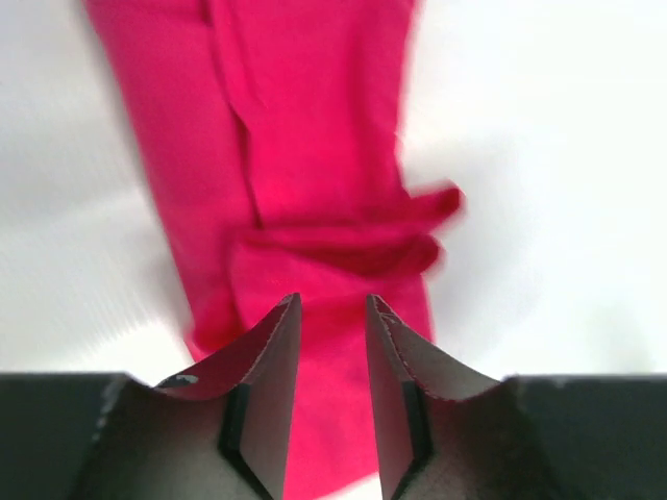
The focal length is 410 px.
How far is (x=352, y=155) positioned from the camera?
23.1 cm

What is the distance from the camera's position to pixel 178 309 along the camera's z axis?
0.228 metres

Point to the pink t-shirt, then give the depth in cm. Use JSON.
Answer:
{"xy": [313, 125], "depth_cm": 21.8}

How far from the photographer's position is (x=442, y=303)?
0.305 meters

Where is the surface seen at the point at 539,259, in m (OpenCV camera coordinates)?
(0.173, -0.002, 0.332)

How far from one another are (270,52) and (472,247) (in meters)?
0.193

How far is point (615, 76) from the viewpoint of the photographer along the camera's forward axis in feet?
0.999

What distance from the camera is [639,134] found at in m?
0.333

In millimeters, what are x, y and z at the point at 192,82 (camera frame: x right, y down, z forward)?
(-64, -83, 187)

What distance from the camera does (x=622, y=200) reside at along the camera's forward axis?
1.152 ft

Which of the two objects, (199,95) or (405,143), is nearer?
(199,95)

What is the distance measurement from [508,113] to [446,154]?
5.7cm

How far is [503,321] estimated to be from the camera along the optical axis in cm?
33.6

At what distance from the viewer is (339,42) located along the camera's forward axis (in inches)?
8.19

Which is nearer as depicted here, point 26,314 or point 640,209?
point 26,314

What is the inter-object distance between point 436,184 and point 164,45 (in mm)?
176

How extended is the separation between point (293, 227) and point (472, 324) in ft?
0.590
